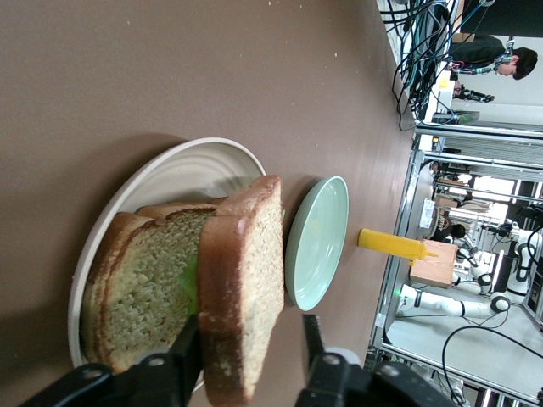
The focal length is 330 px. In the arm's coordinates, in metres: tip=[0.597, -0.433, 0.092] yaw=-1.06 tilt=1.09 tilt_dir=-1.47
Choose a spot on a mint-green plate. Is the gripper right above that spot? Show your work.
Mint-green plate: at (317, 242)
Spot straight below the gripper: (253, 331)
Gap right in the image ≈ 0.314 m
Gap up in the image ≈ -0.147 m (as if seen from straight overhead; perspective puts the point's pixel above the landing spot)
Image right, in the arm's axes = (cos(yaw), sin(yaw)) = (cos(-1.06), sin(-1.06)) = (0.489, -0.872)
Image up, in the arm's axes = (-sin(yaw), cos(yaw)) = (0.872, 0.489)
Move = gap right × image right + gap up × image up = 0.314 × (0.489, -0.872) + (-0.147) × (0.872, 0.489) = (0.025, -0.346) m
New position = tip + move = (0.597, -0.433) + (0.025, -0.346) = (0.622, -0.779) m
Distance to move = √(0.025² + (-0.346)²) = 0.347 m
Lined up (within 0.02 m)? 0.347 ≥ 0.02, so no
